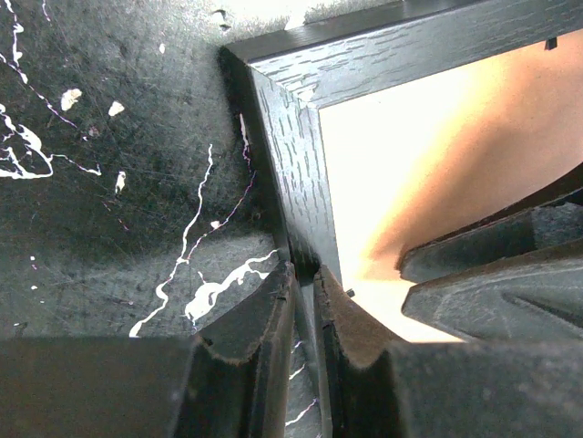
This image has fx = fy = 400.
Which is nearer in depth, the spot at (578, 262) or the spot at (59, 243)?
A. the spot at (59, 243)
B. the spot at (578, 262)
Answer:
B
Along the viewing direction, how far away is the spot at (114, 26)?
A. 6 inches
B. 4 inches
Answer:
B
How far is the spot at (506, 30) from where the picture was taken?
A. 5 inches
B. 3 inches
C. 14 inches
D. 8 inches
Answer:
A
